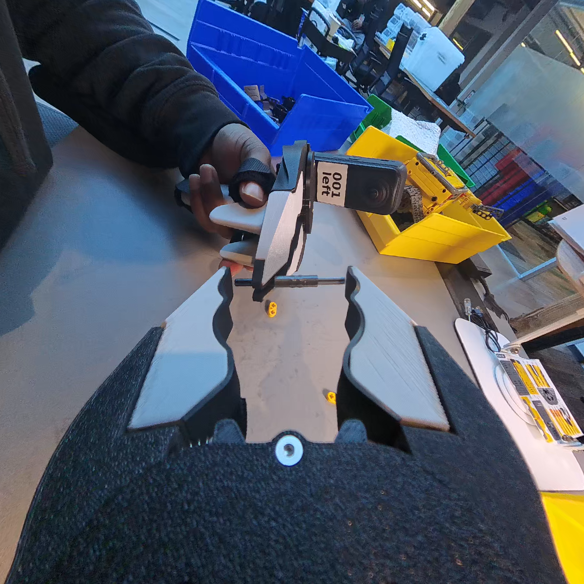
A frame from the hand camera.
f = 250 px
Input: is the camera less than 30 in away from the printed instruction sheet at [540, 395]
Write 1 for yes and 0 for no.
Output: 1
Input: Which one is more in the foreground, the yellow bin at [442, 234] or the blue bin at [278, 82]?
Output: yellow bin
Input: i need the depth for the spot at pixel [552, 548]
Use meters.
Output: 0.042
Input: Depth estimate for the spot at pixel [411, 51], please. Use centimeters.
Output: 327.0
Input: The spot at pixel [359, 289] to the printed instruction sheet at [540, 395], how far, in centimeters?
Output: 50.5
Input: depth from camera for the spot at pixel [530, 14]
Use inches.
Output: 161.4
